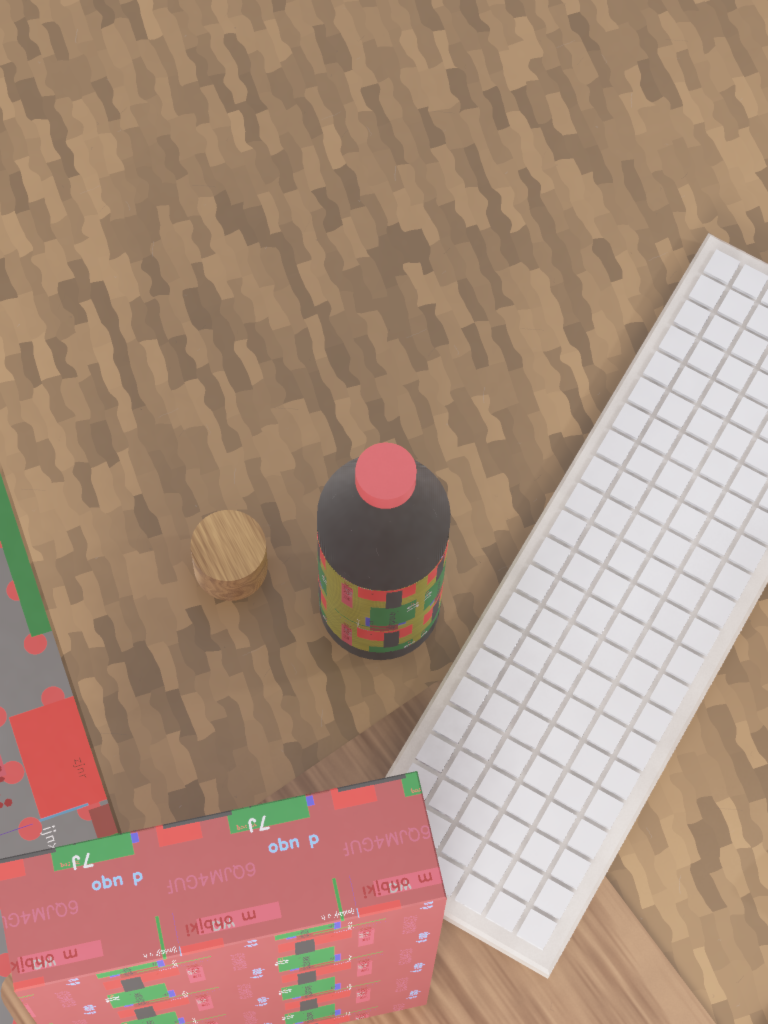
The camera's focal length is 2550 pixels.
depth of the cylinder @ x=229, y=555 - 1.42 m
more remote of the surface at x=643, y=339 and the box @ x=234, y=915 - The surface at x=643, y=339
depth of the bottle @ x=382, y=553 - 1.29 m
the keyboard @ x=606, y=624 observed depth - 1.43 m
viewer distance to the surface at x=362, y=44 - 1.57 m
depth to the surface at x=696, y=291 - 1.50 m
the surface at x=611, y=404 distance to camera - 1.48 m
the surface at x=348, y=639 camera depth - 1.42 m
